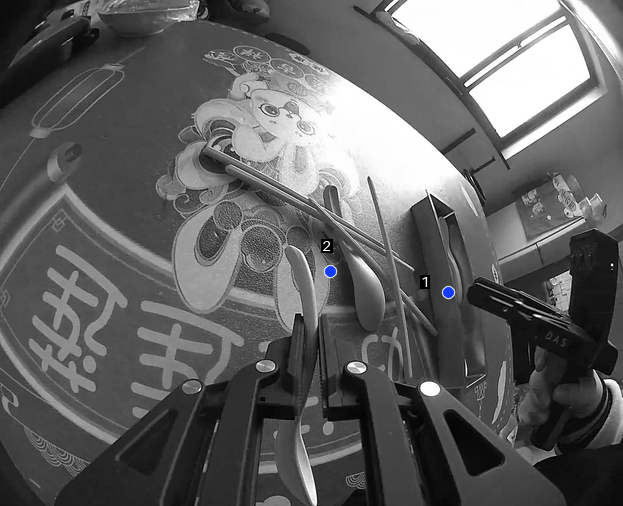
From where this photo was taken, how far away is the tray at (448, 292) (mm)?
264 mm

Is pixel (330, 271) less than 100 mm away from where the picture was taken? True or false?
false

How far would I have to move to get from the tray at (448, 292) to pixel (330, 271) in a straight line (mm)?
165 mm

